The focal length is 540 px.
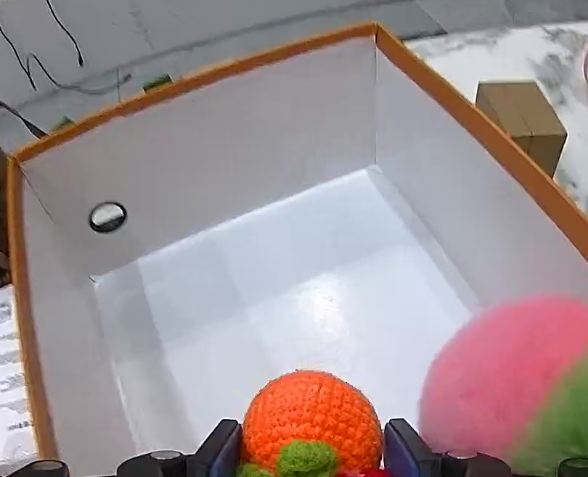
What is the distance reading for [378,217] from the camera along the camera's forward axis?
34.5 centimetres

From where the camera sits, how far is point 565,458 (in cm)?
9.4

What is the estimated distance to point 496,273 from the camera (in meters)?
0.270

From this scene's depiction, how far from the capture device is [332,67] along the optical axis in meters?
0.300

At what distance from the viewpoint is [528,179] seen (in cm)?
21.5

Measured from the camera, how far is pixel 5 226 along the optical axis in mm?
343

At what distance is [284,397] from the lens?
13.7 centimetres

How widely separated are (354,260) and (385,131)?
0.085m

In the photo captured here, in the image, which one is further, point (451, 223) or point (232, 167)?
point (232, 167)

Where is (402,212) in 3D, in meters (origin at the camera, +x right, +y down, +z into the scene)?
(0.070, -0.017, 0.345)

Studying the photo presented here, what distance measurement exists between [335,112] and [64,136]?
0.519 ft

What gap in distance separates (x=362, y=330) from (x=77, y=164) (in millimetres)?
181

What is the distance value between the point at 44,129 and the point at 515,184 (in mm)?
1192

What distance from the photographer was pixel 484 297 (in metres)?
0.293

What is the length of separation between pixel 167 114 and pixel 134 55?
1.120 m

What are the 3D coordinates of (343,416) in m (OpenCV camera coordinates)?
(0.012, 0.045, 0.131)

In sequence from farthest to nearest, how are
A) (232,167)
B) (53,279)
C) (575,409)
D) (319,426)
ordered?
1. (232,167)
2. (53,279)
3. (319,426)
4. (575,409)

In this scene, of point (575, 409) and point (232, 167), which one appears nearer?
point (575, 409)

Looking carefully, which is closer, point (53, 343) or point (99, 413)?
point (53, 343)

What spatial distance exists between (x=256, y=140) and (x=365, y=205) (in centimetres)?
8.5

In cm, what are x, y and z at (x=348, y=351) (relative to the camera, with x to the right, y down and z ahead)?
(2.9, 6.1, 29.0)

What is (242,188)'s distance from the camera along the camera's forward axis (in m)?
0.342

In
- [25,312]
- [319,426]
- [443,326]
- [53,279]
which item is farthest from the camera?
[443,326]
